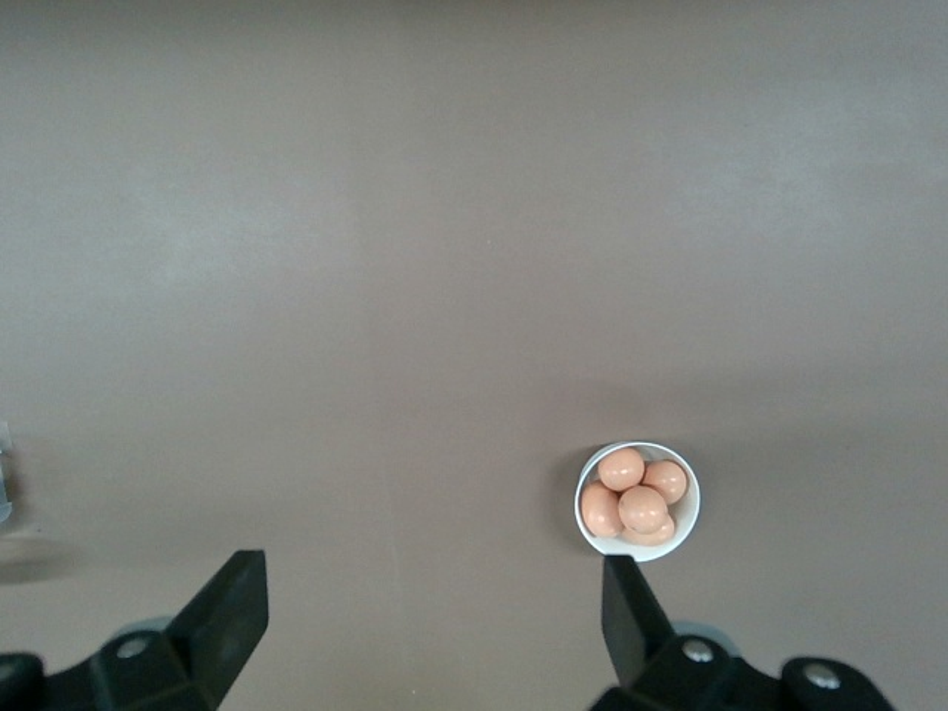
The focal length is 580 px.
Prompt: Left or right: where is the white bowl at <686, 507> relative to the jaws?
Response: right

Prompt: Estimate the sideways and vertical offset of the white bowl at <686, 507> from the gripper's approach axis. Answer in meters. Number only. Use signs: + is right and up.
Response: (0.214, -0.127)

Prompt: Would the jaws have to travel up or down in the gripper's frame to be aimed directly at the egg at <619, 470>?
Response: down

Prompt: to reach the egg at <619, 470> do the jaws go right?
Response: yes

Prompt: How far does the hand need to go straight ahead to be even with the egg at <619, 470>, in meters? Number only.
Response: 0.356

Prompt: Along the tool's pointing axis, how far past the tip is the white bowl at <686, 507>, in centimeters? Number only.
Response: 36.8

